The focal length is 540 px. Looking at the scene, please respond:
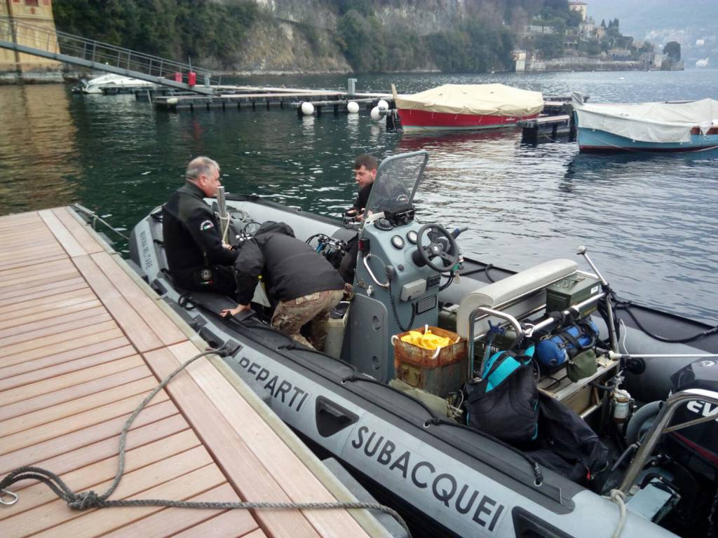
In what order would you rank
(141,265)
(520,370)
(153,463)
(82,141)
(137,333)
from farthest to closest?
(82,141), (141,265), (137,333), (520,370), (153,463)

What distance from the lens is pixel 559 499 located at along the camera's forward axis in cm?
290

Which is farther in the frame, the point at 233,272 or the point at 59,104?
the point at 59,104

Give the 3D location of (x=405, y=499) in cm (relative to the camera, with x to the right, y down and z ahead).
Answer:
(29, 143, 336)

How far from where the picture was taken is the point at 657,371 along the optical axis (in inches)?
174

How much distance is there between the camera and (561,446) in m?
3.43

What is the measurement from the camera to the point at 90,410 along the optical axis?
309 cm

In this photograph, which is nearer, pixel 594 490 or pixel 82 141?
pixel 594 490

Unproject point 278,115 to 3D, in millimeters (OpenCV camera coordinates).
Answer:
(-4946, -9481, 33344)

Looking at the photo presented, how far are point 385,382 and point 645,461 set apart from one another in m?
2.25

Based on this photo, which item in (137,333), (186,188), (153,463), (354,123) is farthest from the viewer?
(354,123)

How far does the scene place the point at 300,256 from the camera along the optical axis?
467 centimetres

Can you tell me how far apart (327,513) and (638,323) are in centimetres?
372

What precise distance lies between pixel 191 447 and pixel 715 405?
2.82 meters

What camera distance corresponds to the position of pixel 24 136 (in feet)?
75.0

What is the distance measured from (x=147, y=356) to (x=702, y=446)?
135 inches

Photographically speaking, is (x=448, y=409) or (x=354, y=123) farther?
(x=354, y=123)

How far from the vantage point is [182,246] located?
207 inches

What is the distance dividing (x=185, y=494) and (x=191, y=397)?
0.80 m

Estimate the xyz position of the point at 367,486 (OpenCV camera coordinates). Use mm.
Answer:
(54, 1450, 3605)

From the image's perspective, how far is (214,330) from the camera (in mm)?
5062

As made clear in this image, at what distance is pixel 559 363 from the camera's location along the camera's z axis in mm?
3570

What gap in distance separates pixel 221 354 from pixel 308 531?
5.40 ft
